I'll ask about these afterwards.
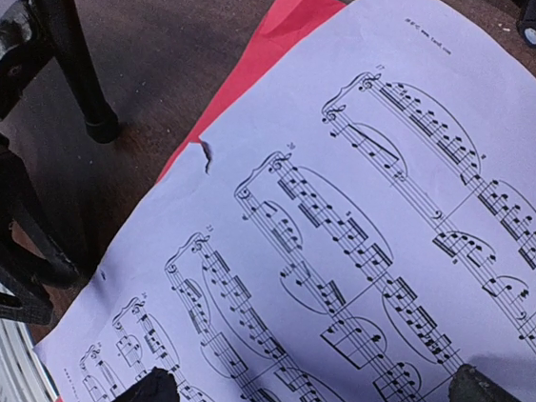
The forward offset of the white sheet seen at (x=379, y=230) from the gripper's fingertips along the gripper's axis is 0.035 meters.
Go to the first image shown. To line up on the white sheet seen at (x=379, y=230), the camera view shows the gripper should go up.
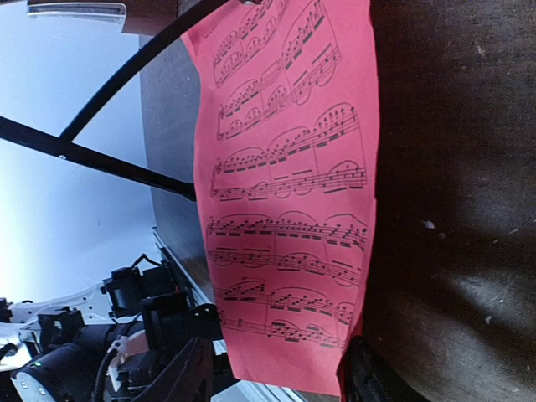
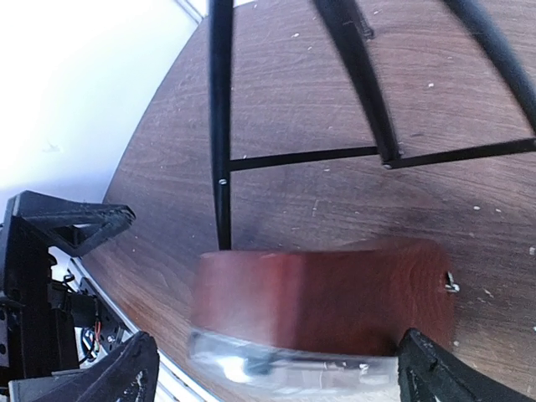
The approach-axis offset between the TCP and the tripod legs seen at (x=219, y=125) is 0.097 meters.
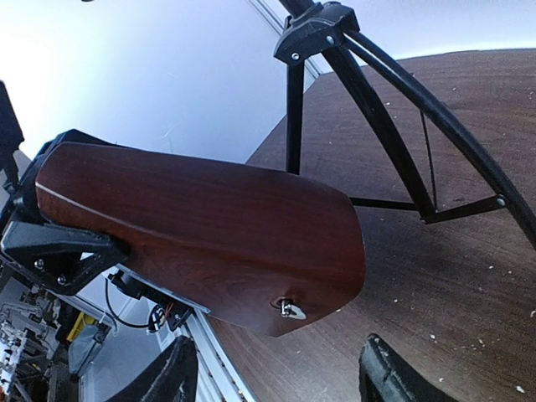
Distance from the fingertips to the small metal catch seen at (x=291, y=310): 0.071 meters.
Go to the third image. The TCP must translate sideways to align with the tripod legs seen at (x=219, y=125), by 0.032 meters left.
